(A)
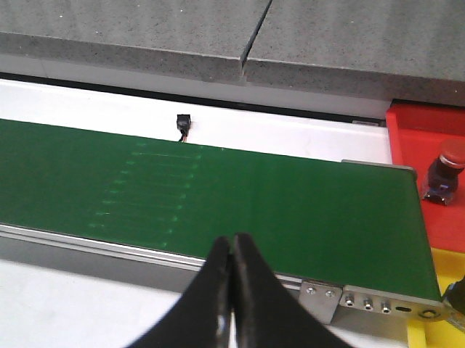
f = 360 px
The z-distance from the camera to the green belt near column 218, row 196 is 363 millimetres.
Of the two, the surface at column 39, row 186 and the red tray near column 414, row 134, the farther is the red tray near column 414, row 134.
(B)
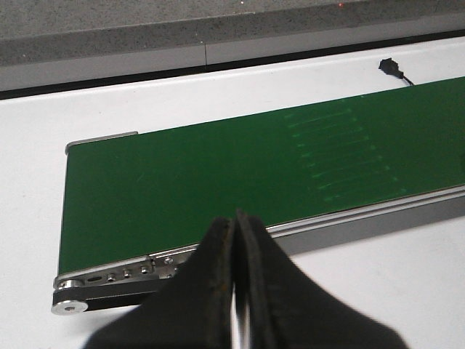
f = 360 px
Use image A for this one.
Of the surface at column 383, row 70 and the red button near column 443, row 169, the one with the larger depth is the surface at column 383, row 70.
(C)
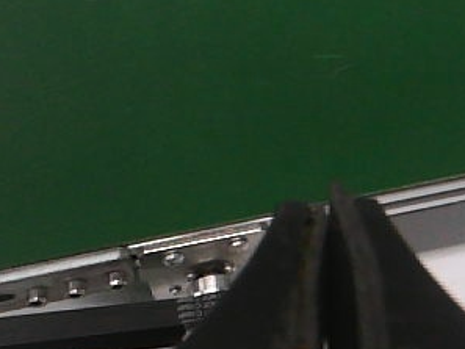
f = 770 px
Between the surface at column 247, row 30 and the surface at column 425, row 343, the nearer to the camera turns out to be the surface at column 425, row 343.
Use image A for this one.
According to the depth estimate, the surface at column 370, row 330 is 334 millimetres from the camera.
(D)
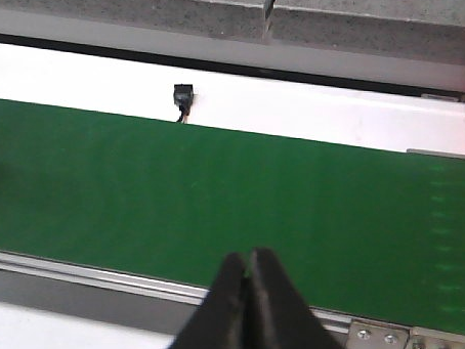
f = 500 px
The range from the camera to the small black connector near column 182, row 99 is 540 millimetres.
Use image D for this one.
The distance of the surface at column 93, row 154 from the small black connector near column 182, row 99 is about 164 millimetres.
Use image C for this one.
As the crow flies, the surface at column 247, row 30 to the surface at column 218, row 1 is 22 millimetres.
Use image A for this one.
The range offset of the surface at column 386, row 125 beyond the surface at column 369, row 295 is 224 millimetres.
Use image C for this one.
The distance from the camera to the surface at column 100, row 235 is 300 millimetres.
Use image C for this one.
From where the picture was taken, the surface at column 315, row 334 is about 82 millimetres away.
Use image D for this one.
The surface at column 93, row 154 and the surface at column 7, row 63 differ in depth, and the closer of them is the surface at column 93, row 154.
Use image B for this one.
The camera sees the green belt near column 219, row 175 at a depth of 369 millimetres.
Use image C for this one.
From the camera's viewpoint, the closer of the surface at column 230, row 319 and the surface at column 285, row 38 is the surface at column 230, row 319.
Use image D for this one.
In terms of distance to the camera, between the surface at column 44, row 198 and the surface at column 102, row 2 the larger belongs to the surface at column 102, row 2.
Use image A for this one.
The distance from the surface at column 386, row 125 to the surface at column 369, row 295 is 297 millimetres.
